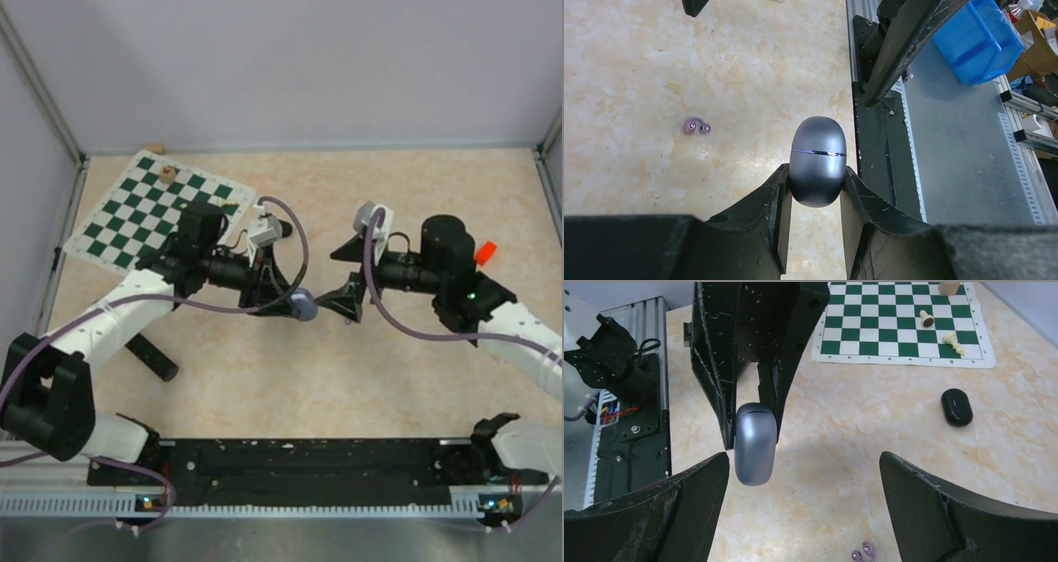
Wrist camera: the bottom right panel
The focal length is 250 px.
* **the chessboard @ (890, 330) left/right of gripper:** Right
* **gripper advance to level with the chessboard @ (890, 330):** 15 in
